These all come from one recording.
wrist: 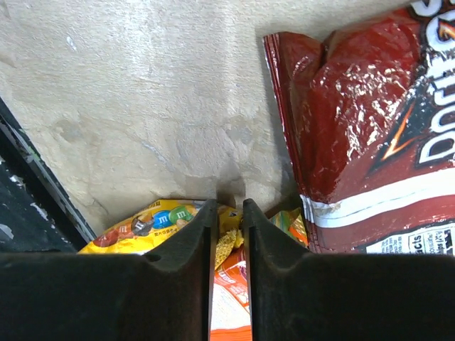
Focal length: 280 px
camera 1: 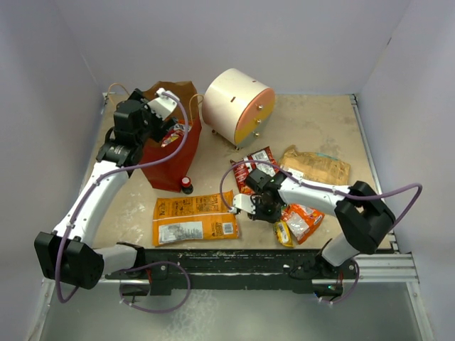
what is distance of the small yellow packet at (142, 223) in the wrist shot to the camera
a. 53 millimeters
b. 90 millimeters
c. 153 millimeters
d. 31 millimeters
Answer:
c.
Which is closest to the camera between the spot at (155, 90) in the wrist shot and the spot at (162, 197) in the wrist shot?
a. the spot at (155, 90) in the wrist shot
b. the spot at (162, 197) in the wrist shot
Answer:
a.
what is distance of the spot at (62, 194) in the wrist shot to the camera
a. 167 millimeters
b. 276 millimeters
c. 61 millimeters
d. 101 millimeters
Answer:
a.
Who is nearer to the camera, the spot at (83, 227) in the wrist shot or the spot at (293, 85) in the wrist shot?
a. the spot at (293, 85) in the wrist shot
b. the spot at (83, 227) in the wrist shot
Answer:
a.
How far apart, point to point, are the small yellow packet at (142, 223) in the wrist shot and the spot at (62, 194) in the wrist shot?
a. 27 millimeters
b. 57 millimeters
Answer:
b.
